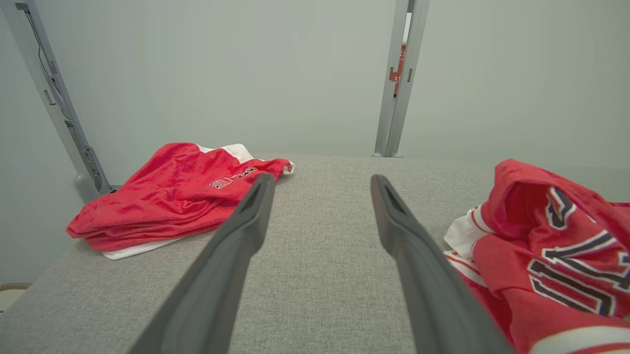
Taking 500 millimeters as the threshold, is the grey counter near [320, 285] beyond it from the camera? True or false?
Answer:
False
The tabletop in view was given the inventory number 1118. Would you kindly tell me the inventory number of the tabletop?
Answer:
1118
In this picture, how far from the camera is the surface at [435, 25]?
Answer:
596 millimeters
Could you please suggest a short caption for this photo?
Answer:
Gripper over a table with sports clothing
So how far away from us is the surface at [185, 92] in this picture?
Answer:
696 millimeters
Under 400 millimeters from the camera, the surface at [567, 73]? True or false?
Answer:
False
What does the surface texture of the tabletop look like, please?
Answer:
Fine, speckled grey
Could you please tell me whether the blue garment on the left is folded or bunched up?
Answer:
It's red, not blue, and loosely bunched.
